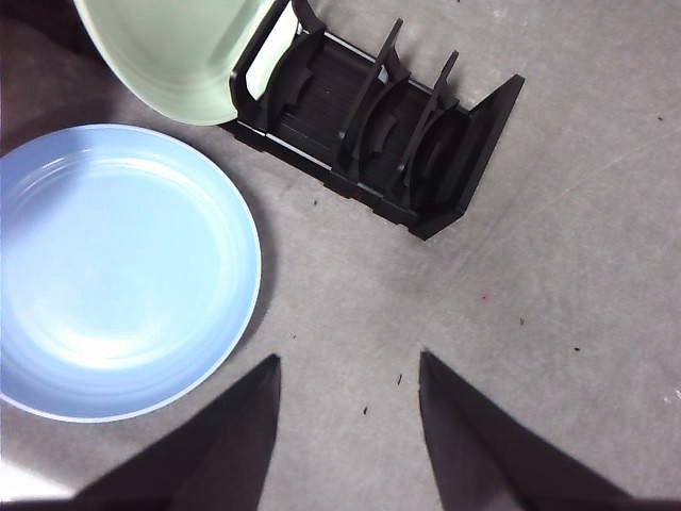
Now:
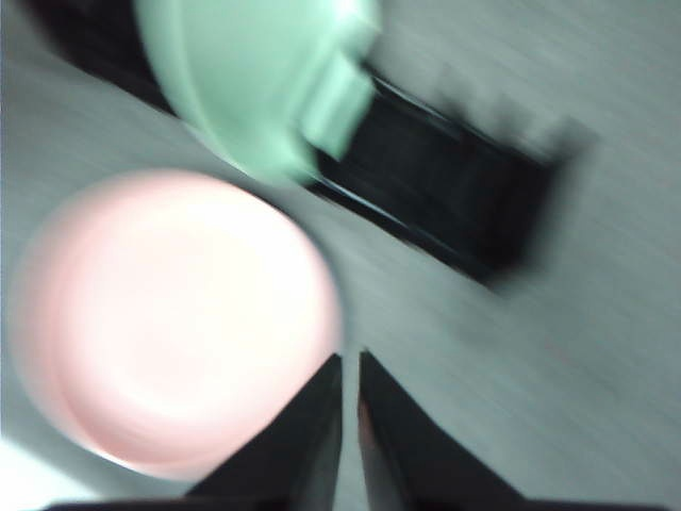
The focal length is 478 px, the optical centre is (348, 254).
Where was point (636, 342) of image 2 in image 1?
[561, 290]
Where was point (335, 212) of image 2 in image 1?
[271, 162]
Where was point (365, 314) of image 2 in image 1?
[302, 266]
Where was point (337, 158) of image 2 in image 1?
[276, 107]
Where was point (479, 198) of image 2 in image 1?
[417, 150]
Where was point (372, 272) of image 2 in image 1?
[310, 224]
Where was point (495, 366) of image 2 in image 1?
[429, 315]
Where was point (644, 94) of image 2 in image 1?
[579, 50]
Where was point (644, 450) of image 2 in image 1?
[565, 391]
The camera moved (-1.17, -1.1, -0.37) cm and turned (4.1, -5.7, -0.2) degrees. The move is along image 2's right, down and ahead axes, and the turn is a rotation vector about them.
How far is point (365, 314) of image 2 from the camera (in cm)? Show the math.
Same point in image 1: (302, 266)
Lens distortion: small
With the camera's turn undone = (302, 266) rotated by (-4.1, 5.7, 0.2) degrees = (350, 300)
Disparity in x = 350 - 365 = -15 px
Pixels from centre = 350 - 348 = 2 px
Depth = (focal length * move right - pixels from centre * move ahead) / disparity = (478 * (-1.17) - 2 * (-0.37)) / (-15) = (-559.26 - (-0.74)) / (-15) = -558.52 / (-15) = 37.2 cm
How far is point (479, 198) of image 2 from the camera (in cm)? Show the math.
Same point in image 1: (417, 150)
Lens distortion: small
With the camera's turn undone = (417, 150) rotated by (-4.1, 5.7, 0.2) degrees = (466, 184)
Disparity in y = 184 - 198 = -14 px
Pixels from centre = 184 - 254 = -70 px
Depth = (focal length * move down - pixels from centre * move ahead) / disparity = (478 * (-1.1) - (-70) * (-0.37)) / (-14) = (-525.8 - 25.9) / (-14) = -551.7 / (-14) = 39.4 cm
